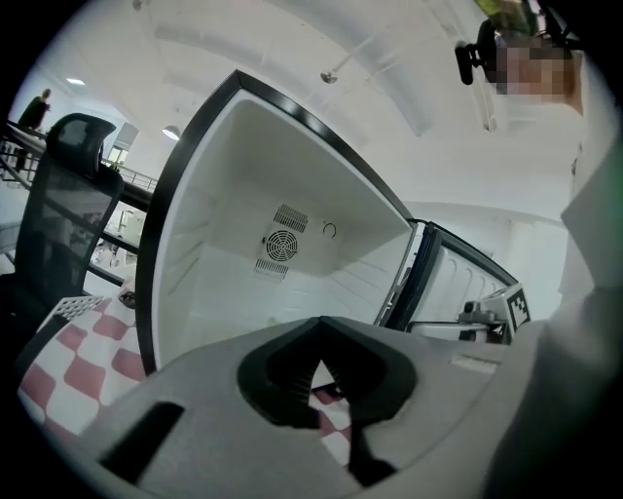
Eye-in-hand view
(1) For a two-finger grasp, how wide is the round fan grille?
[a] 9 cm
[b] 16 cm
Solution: a
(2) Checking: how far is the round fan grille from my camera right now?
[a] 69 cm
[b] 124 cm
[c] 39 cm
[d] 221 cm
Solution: c
